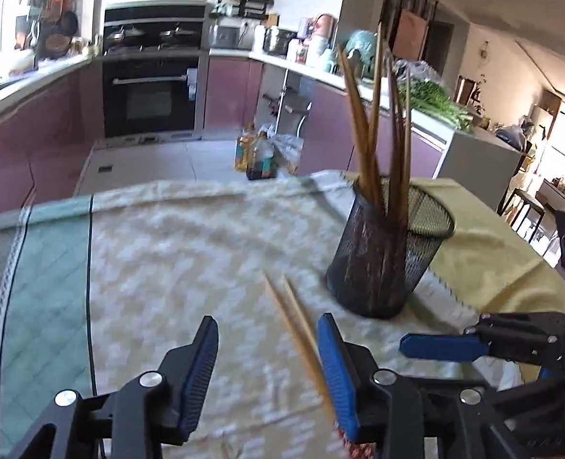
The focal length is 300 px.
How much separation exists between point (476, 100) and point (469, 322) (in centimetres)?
533.2

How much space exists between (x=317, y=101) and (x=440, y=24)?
3948mm

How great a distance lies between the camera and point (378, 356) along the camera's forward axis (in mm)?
207

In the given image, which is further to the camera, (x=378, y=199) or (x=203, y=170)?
(x=203, y=170)

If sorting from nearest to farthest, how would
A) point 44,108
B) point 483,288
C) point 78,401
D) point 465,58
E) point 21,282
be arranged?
point 78,401 < point 21,282 < point 483,288 < point 44,108 < point 465,58

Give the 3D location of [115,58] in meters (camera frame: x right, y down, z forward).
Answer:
(-1.227, -1.318, 1.706)

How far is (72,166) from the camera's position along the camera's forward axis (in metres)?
1.43

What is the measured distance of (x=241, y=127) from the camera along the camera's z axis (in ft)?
8.23

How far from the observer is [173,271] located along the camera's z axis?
242 mm

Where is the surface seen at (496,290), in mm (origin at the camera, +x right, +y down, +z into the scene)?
(264, 70, 289)

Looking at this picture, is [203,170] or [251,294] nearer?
[251,294]

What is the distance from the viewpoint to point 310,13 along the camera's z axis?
1808mm

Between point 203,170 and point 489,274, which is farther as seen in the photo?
point 203,170

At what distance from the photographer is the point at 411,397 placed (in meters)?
0.06

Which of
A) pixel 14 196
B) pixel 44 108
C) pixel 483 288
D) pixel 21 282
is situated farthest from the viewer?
pixel 44 108

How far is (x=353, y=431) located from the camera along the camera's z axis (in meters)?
0.06

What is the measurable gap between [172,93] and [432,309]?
239.7 centimetres

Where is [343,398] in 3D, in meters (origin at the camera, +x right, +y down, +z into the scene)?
(0.017, 0.045, 0.070)

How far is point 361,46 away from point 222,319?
1839 millimetres

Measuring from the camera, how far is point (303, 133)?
1737mm

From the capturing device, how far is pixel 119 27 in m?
1.80

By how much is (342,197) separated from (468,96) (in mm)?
1165

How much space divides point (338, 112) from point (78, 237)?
1214mm
